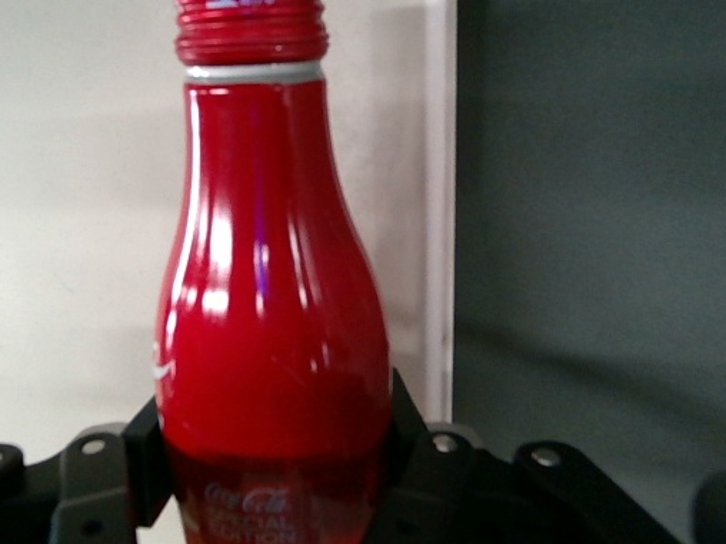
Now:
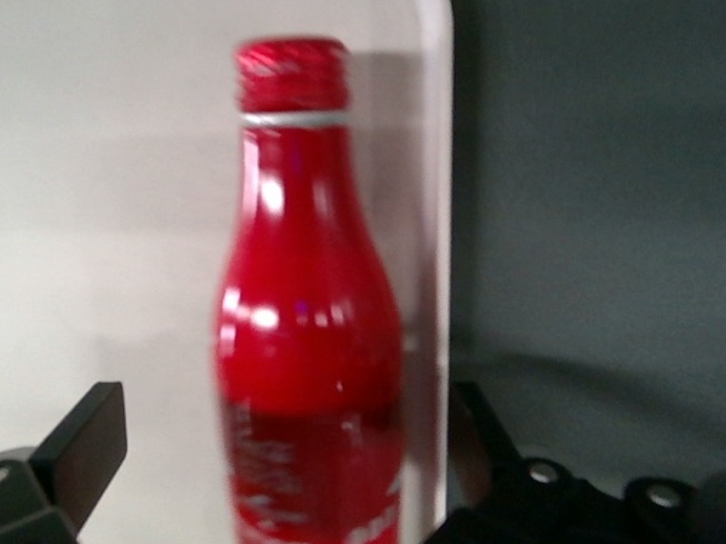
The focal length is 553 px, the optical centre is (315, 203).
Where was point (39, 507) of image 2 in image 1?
on the gripper
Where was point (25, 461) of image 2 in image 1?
on the gripper
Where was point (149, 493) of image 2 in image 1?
hidden
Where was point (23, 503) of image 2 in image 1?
on the gripper
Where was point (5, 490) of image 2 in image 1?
on the gripper
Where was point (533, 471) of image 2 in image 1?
on the gripper
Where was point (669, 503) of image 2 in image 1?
on the gripper
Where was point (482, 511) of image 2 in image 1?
on the gripper
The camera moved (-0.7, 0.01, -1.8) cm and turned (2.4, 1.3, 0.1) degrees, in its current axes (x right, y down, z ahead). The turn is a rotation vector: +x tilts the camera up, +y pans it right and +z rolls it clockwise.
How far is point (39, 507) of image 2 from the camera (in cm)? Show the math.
In image 1: it moves with the camera, so can't triangulate
Estimated depth ≈ 8.3 cm
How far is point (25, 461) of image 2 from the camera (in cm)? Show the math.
In image 1: it moves with the camera, so can't triangulate
Estimated depth ≈ 10.3 cm
